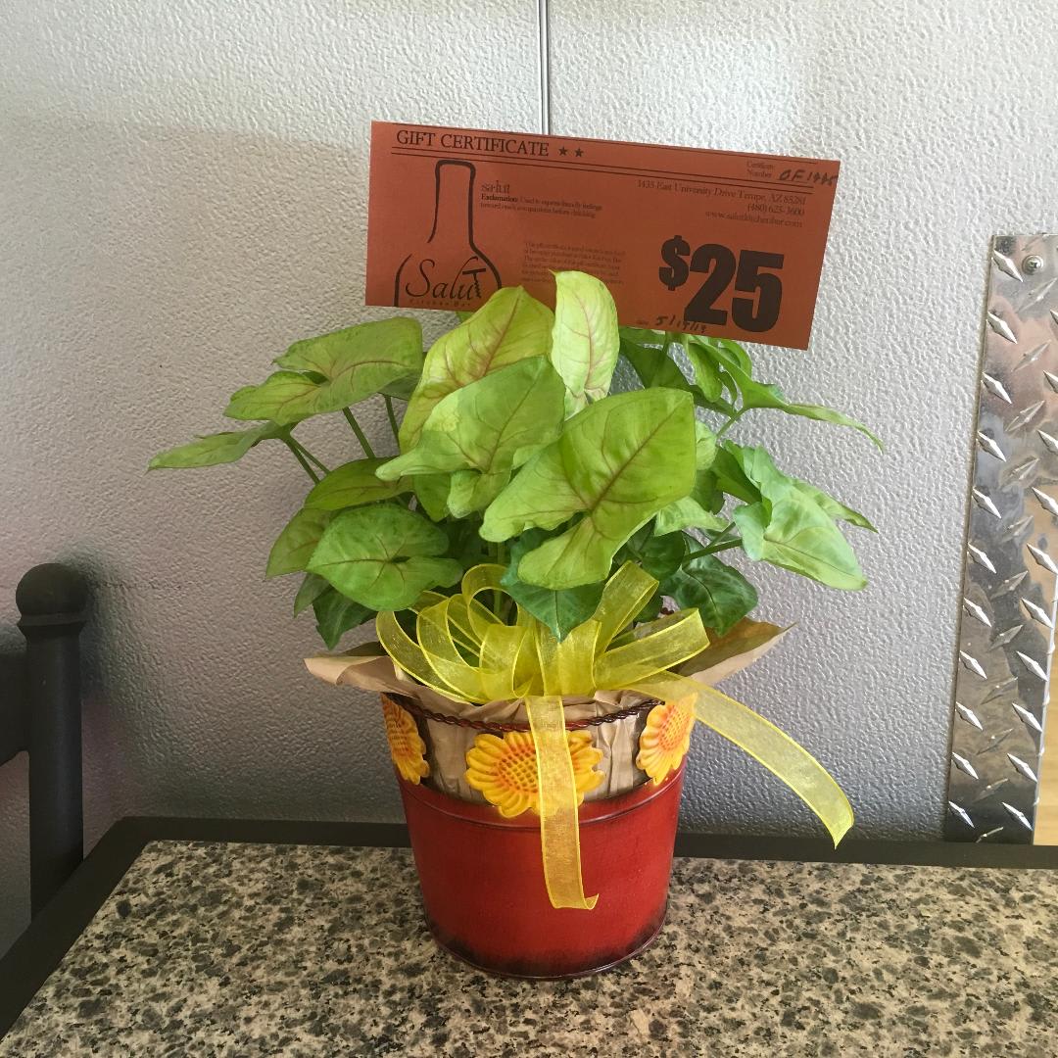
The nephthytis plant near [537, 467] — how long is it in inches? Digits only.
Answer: 11.6
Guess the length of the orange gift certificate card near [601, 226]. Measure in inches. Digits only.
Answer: 8.0
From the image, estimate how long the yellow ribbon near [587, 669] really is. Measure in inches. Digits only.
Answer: 8.5
